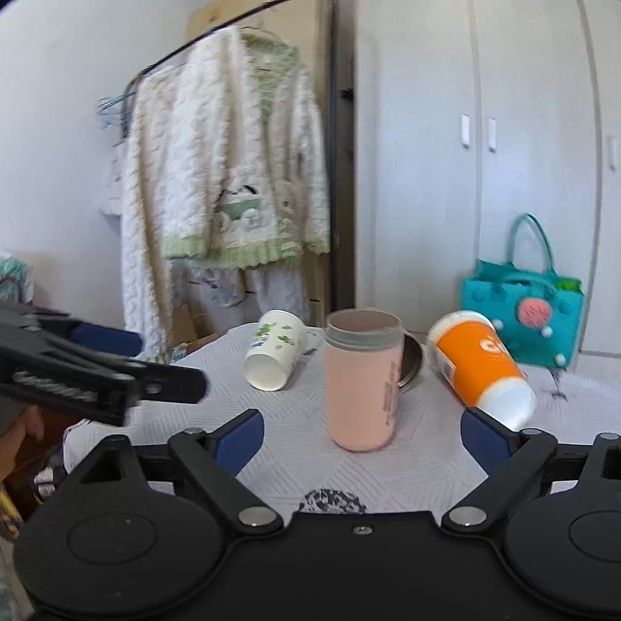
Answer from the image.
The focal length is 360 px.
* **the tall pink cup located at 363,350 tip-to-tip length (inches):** 5
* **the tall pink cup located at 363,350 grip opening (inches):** 2
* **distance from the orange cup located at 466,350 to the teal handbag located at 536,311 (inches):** 18
